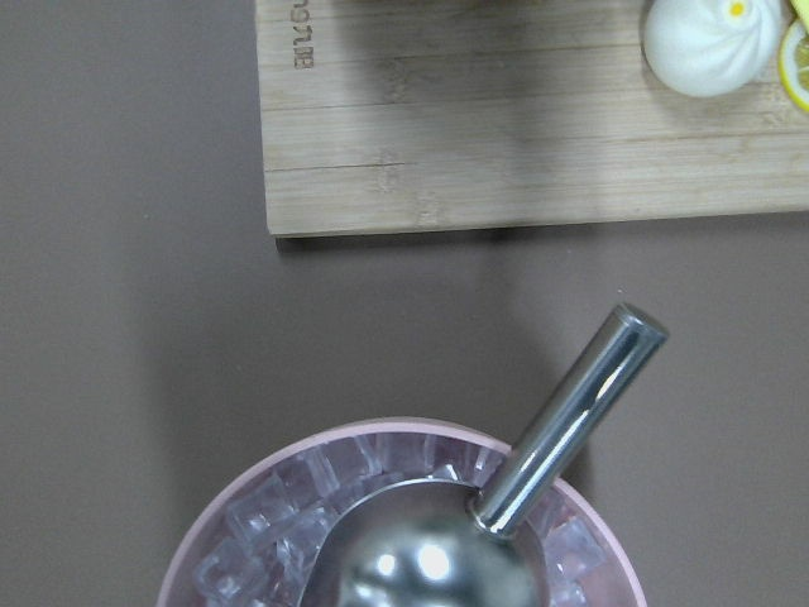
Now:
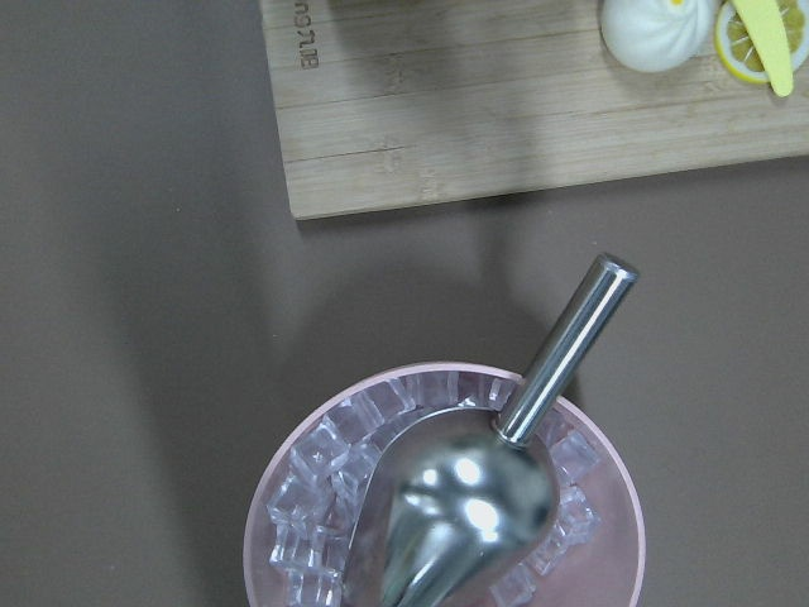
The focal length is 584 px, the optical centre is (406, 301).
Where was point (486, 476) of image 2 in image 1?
[454, 572]
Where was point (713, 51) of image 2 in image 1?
[776, 77]
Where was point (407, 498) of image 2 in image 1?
[357, 588]
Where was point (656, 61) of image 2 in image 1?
[706, 82]
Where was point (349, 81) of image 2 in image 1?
[347, 85]
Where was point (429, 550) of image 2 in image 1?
out of view
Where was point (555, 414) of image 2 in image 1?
[554, 494]
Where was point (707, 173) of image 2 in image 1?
[760, 220]
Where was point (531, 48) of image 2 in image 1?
[559, 61]
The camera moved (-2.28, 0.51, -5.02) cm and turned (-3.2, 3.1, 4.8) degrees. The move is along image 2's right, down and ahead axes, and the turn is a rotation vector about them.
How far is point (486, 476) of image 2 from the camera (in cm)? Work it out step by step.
In image 1: (454, 572)
Lens distortion: small
With the camera's turn undone = (454, 572) rotated by (3.2, -3.1, -4.8) degrees = (442, 529)
Parallax in y = 529 - 476 = 53 px
Pixels from centre = 529 - 301 = 228 px
Depth = (focal length * move down - pixels from centre * move ahead) / parallax = (584 * 0.51 - 228 * (-5.02)) / 53 = (297.84 - (-1144.56)) / 53 = 1442.4 / 53 = 27.2 cm
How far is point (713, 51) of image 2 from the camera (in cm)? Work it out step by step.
In image 1: (776, 77)
Lens distortion: small
With the camera's turn undone = (776, 77) rotated by (3.2, -3.1, -4.8) degrees = (721, 18)
Parallax in y = 18 - 51 = -33 px
Pixels from centre = 18 - 301 = -283 px
Depth = (focal length * move down - pixels from centre * move ahead) / parallax = (584 * 0.51 - (-283) * (-5.02)) / (-33) = (297.84 - 1420.66) / (-33) = -1122.82 / (-33) = 34.0 cm
